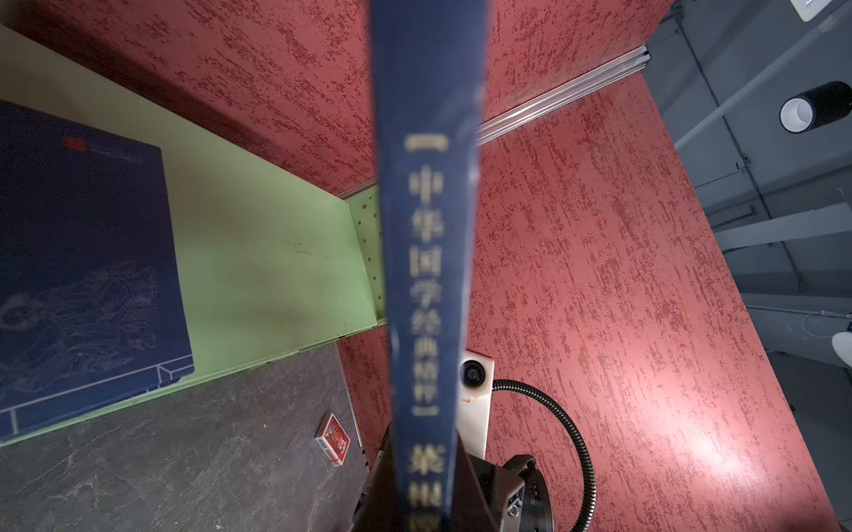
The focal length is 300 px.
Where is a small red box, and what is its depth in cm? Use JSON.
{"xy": [333, 438], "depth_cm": 67.0}
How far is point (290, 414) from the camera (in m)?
0.60
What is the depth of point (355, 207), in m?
0.50
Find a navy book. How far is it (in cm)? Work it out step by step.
Location: (93, 324)
Opposite edges: (96, 129), (96, 408)
Span in pixels = 408 - 129 = 279 px
Actual span ~ 13.0 cm
Depth = focal length * actual span / span in pixels = 300 * 13.0 / 279 = 14.0 cm
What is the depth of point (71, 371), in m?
0.13
